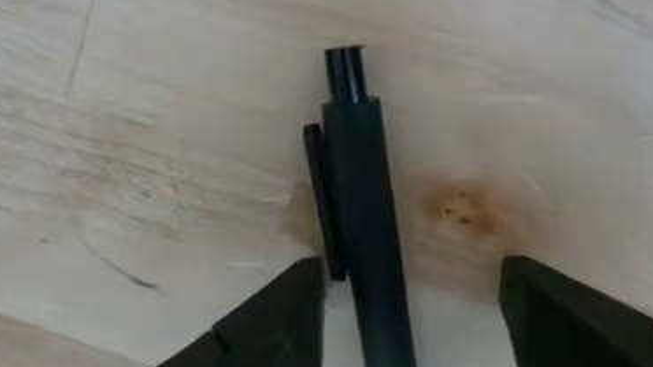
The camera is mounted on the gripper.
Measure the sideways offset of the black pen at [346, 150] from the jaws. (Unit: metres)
Best guess: 0.012 metres left.

